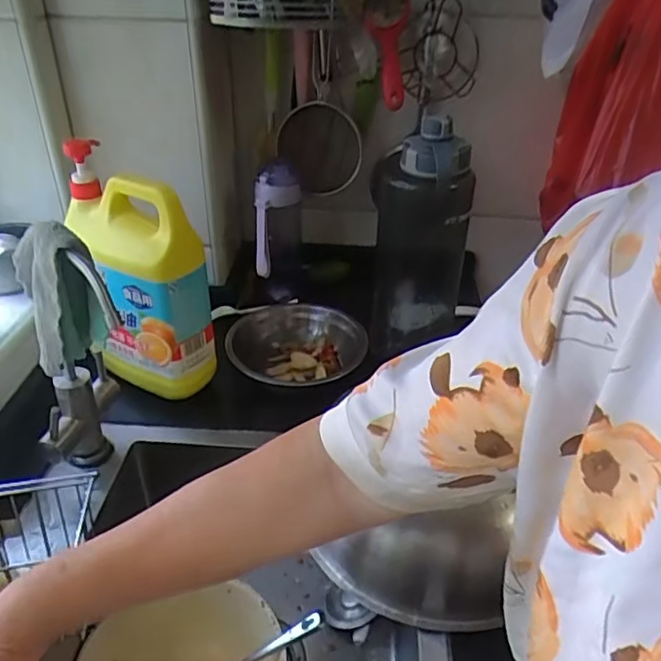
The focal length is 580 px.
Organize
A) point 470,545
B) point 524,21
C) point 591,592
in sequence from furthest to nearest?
point 524,21 > point 470,545 > point 591,592

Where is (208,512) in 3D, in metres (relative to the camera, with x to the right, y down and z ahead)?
(-0.076, 0.114, 0.364)

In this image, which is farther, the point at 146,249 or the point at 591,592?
the point at 146,249

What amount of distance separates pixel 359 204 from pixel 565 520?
76.6 cm

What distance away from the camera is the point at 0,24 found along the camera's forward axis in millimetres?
740

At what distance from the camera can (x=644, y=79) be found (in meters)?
0.703

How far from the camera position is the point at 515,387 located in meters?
0.289

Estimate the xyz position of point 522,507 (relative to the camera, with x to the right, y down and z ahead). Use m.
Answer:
(0.105, 0.097, 0.319)

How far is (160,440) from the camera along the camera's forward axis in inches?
27.07

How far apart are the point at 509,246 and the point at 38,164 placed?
76.0 centimetres

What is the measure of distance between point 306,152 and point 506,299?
630 mm

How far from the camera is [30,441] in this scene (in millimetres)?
676

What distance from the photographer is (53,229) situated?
461mm

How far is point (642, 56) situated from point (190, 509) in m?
0.724

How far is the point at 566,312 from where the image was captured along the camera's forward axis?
26.9 cm

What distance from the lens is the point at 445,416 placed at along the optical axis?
314 millimetres

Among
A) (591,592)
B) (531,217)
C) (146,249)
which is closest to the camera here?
(591,592)

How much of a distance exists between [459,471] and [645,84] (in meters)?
0.616

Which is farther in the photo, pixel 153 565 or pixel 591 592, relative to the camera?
pixel 153 565

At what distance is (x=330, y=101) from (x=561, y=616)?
766mm

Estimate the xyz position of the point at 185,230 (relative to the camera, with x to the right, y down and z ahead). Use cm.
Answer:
(-15.4, -10.6, 61.7)

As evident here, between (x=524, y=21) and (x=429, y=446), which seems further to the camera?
(x=524, y=21)

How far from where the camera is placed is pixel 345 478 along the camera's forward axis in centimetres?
36.3
